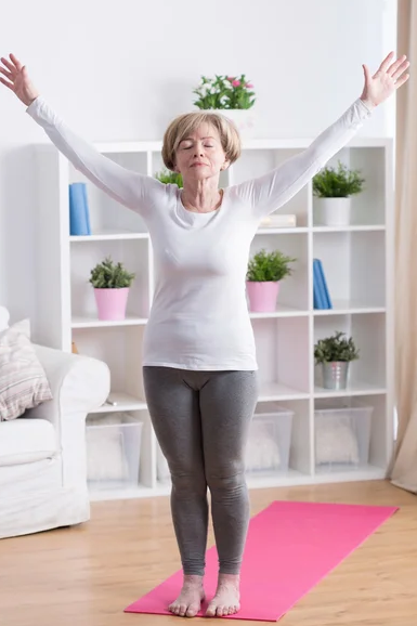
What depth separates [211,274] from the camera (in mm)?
4199

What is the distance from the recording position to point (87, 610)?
4.55 m

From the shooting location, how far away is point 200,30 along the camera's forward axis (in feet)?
22.5

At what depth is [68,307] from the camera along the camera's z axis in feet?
20.7

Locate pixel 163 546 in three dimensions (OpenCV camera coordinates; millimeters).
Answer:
(-149, 766, 5448)

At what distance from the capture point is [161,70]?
268 inches

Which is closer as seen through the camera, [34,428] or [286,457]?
[34,428]

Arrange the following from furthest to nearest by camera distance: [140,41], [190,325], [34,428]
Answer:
[140,41], [34,428], [190,325]

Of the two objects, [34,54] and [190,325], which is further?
[34,54]

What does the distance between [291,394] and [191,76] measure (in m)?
1.37

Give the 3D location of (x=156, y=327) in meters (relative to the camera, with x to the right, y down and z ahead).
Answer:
(-0.13, 0.04, 4.28)

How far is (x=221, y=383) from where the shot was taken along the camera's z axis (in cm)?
426

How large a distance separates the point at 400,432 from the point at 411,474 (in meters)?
0.30

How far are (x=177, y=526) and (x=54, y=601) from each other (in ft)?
1.49

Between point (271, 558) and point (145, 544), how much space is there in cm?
50

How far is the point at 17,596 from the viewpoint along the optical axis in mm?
4725

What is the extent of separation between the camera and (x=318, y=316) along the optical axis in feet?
23.7

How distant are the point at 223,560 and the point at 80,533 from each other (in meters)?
1.35

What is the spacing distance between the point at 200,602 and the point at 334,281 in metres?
2.95

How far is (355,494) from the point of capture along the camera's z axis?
255 inches

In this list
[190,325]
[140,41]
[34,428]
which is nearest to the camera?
[190,325]

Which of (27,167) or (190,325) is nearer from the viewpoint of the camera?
(190,325)

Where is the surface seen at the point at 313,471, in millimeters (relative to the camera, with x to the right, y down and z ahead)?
(428, 647, 6765)
